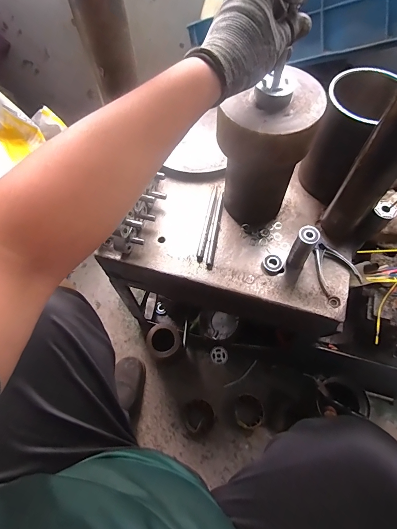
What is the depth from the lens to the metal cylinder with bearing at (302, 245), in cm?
51.6
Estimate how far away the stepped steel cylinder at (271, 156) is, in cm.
51.4
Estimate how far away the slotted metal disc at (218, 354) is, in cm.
91.3
